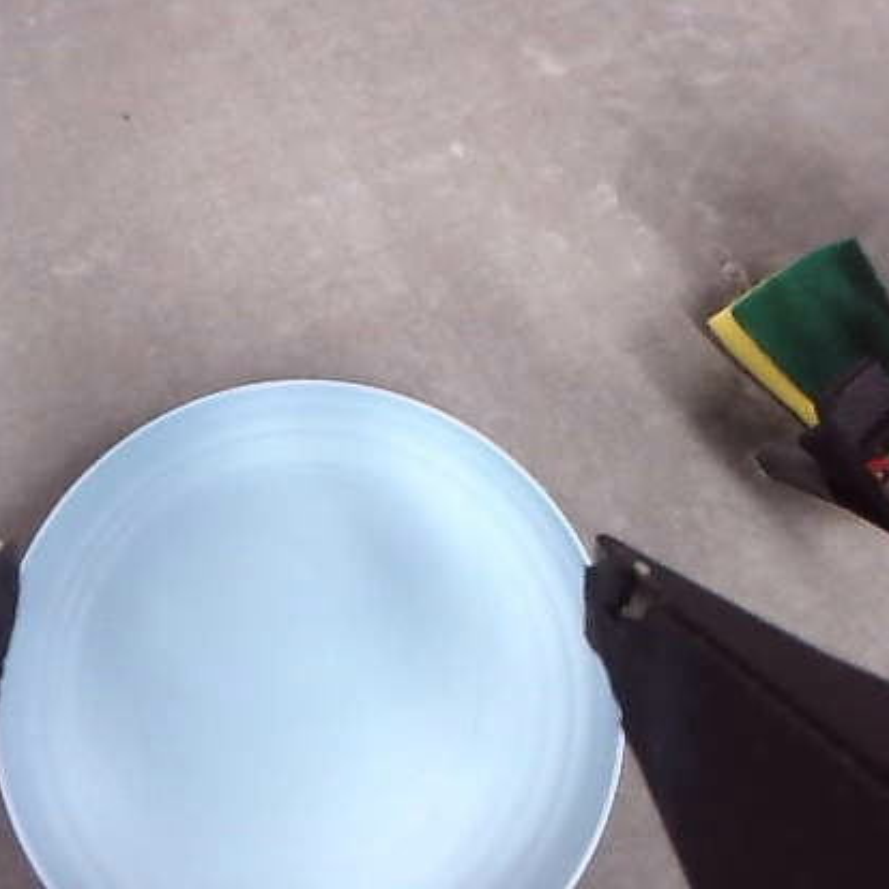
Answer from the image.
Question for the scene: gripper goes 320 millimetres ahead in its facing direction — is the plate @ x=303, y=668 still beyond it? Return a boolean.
False
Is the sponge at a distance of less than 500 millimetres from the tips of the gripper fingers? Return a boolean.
True
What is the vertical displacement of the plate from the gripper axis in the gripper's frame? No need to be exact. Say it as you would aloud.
Down: one hundred forty millimetres
